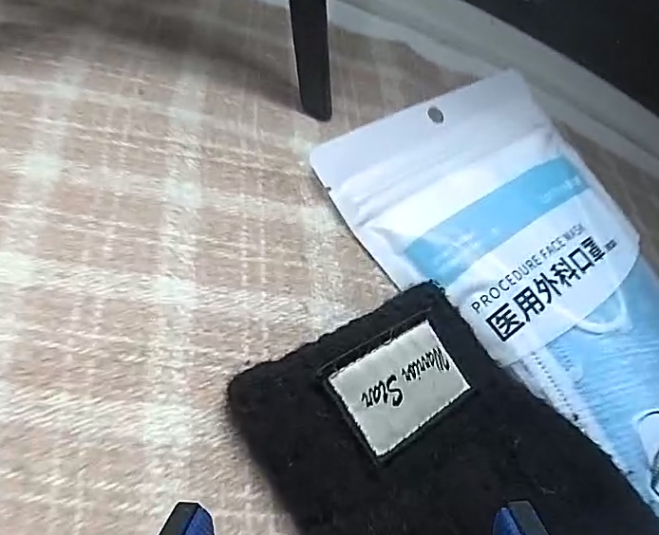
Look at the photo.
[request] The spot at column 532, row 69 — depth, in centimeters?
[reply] Maybe 37.8 cm.
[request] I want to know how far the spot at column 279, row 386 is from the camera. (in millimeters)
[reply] It's about 141 mm away.
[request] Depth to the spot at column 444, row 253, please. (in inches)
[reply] 8.0 in or so.
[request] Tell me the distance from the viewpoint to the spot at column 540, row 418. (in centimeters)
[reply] Maybe 17.1 cm.
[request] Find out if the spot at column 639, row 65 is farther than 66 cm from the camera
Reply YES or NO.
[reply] NO
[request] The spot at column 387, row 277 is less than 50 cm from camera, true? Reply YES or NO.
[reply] YES
